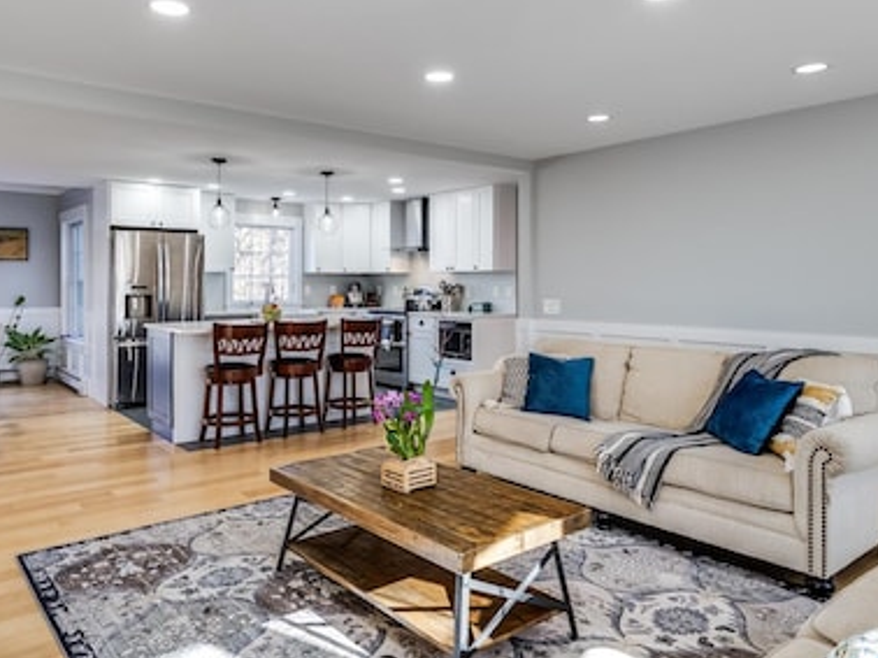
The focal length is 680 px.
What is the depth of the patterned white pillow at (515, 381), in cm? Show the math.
Edges: (516, 355), (512, 407)
Physical size ≈ 34.2 cm
Size in the image = √((516 - 512)² + (407 - 355)²) = 52 px
Distance from the camera = focal length × physical size / size in the image = 680 × 34.2 / 52 = 447.2 cm
